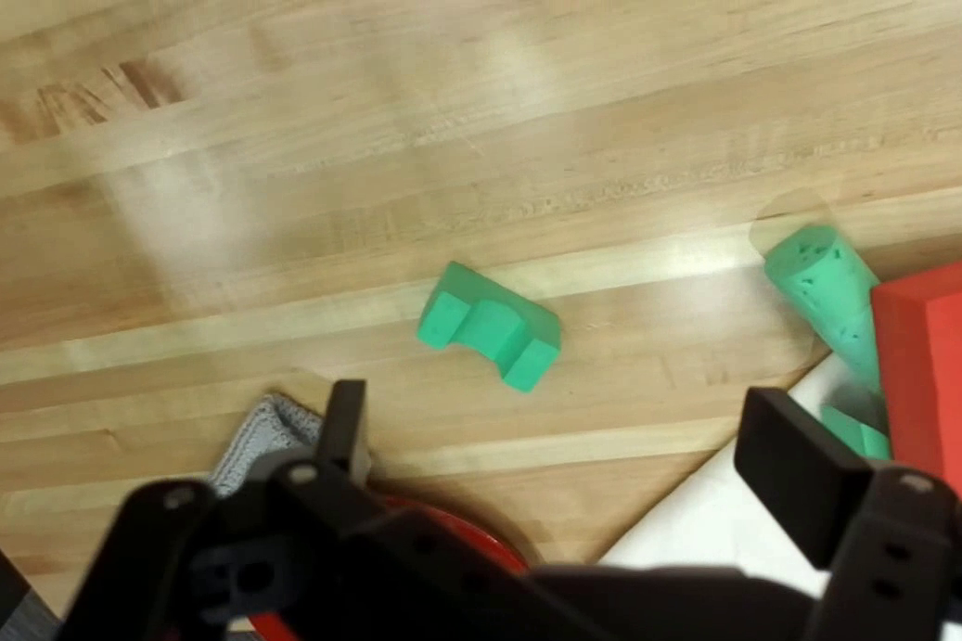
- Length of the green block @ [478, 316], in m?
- approx. 0.079 meters
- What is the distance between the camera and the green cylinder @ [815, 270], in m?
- approx. 0.332 meters
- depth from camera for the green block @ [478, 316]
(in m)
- approx. 0.390 meters
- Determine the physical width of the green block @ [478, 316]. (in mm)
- approx. 40 millimeters
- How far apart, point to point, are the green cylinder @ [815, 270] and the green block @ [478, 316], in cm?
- approx. 17.2 centimeters
